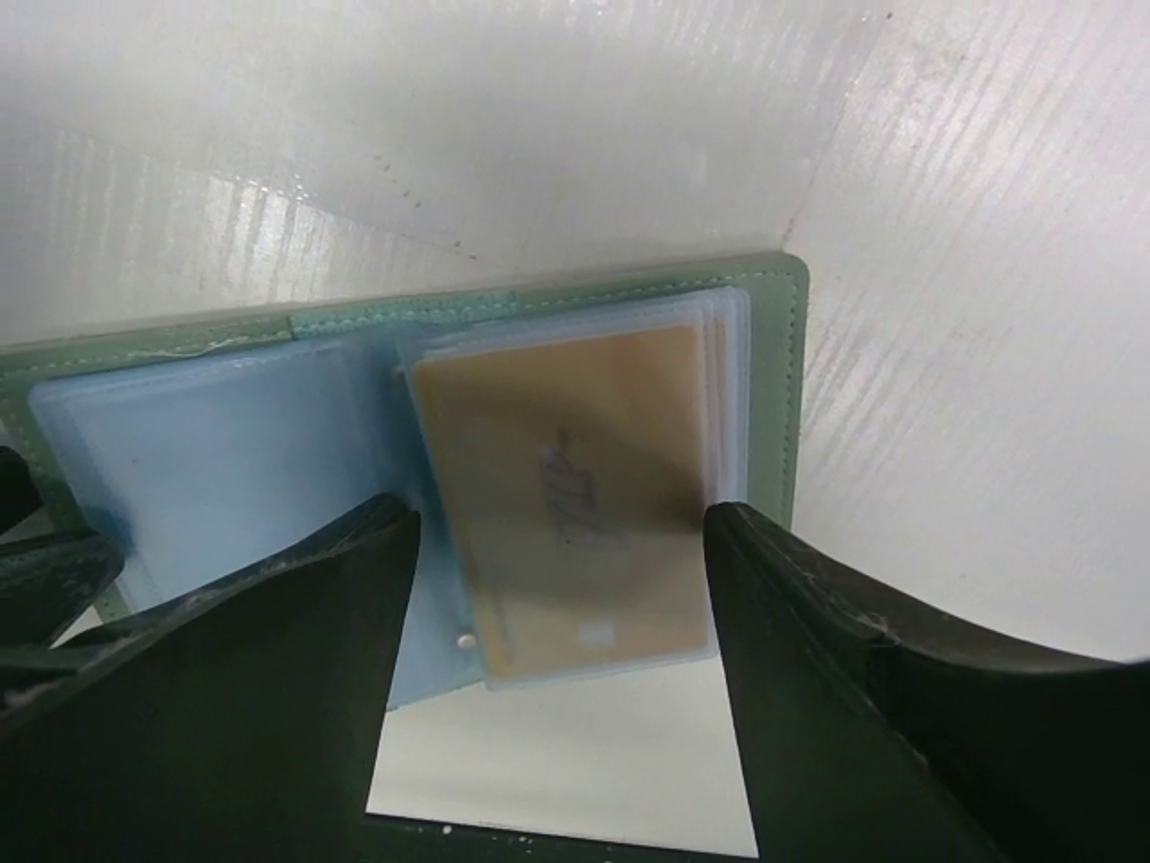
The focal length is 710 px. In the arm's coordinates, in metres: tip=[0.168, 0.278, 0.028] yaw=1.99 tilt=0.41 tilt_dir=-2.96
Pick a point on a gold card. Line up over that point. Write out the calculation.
Gold card: at (565, 444)
Spot straight below the gripper: (557, 509)
Gap right in the image ≈ 0.002 m
Gap up in the image ≈ 0.016 m
Image right, in the arm's axes = (cos(yaw), sin(yaw)) = (cos(1.99), sin(1.99)) = (-0.407, 0.913)
Image up, in the arm's axes = (-sin(yaw), cos(yaw)) = (-0.913, -0.407)
Move = gap right × image right + gap up × image up = 0.002 × (-0.407, 0.913) + 0.016 × (-0.913, -0.407) = (-0.015, -0.005) m
Goal = tip + move = (0.168, 0.278) + (-0.015, -0.005) = (0.153, 0.273) m
Distance to move = √((-0.015)² + (-0.005)²) = 0.016 m
Lined up before moving (within 0.02 m)? 0.016 < 0.02, so yes
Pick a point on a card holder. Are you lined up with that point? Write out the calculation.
Card holder: at (209, 459)
Spot straight below the gripper: (557, 509)
Gap right in the image ≈ -0.071 m
Gap up in the image ≈ 0.012 m
Image right, in the arm's axes = (cos(yaw), sin(yaw)) = (cos(1.99), sin(1.99)) = (-0.407, 0.913)
Image up, in the arm's axes = (-sin(yaw), cos(yaw)) = (-0.913, -0.407)
Move = gap right × image right + gap up × image up = -0.071 × (-0.407, 0.913) + 0.012 × (-0.913, -0.407) = (0.018, -0.070) m
Goal = tip + move = (0.168, 0.278) + (0.018, -0.070) = (0.186, 0.208) m
Distance to move = √(0.018² + (-0.070)²) = 0.072 m
Lined up (within 0.02 m)? 0.072 ≥ 0.02, so no
